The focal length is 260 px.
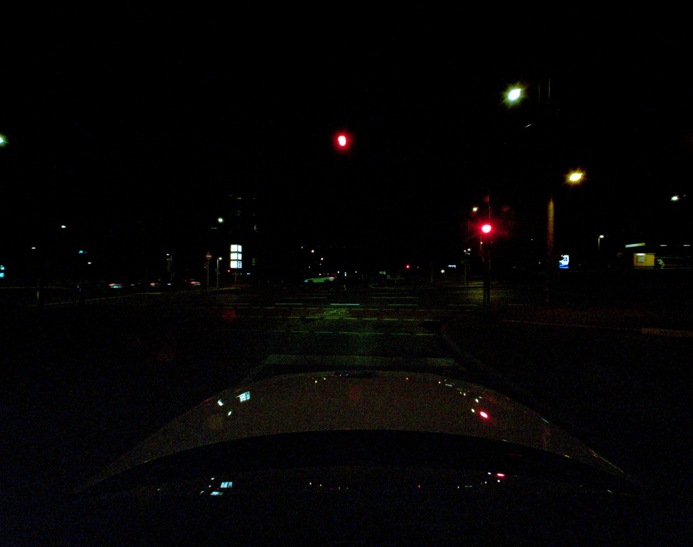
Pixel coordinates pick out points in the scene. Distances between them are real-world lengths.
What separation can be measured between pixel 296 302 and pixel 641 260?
139 feet

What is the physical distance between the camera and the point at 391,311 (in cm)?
1081

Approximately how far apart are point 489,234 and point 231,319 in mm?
9140

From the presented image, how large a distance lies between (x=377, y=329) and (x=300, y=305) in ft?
20.7

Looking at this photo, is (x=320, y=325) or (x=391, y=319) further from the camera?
(x=391, y=319)

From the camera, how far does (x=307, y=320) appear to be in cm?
879

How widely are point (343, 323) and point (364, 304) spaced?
18.2 feet

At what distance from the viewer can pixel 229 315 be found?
391 inches

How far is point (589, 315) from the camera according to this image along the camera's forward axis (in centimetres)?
826

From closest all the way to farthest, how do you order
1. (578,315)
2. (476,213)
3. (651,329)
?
1. (651,329)
2. (578,315)
3. (476,213)

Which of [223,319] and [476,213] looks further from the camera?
[476,213]

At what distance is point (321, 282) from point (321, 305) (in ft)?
90.4

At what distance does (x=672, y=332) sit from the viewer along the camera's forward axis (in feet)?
18.8

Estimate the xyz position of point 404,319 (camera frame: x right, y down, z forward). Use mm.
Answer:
(1835, 1629, 8940)

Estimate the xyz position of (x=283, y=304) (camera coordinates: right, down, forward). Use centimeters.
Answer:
(-360, 168, 1374)

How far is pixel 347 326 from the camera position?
780 cm

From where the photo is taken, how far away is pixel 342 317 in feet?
30.5

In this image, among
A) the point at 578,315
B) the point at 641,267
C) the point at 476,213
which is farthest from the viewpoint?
the point at 476,213

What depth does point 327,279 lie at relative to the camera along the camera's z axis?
40.2m

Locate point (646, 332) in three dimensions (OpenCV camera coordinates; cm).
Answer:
(666, 136, 586)

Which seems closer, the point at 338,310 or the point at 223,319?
the point at 223,319

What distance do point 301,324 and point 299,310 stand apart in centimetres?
304

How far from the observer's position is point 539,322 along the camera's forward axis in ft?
25.3
